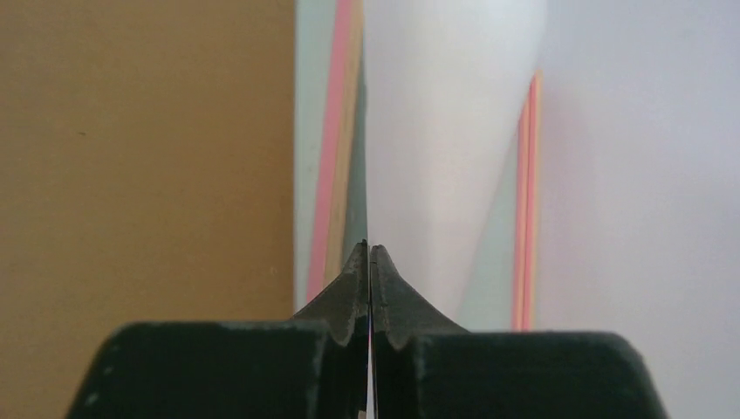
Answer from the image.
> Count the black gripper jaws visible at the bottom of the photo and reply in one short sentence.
There are two black gripper jaws.
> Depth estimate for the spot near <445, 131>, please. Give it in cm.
approx. 41.1 cm
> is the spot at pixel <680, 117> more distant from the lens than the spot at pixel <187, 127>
yep
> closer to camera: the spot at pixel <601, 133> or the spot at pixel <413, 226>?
the spot at pixel <413, 226>
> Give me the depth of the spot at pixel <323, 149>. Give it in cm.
approx. 29.9 cm
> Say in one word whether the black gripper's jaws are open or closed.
Closed
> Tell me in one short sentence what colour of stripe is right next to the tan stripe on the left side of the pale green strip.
A pink stripe is next to the tan stripe.
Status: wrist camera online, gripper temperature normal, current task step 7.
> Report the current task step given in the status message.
Task step 7
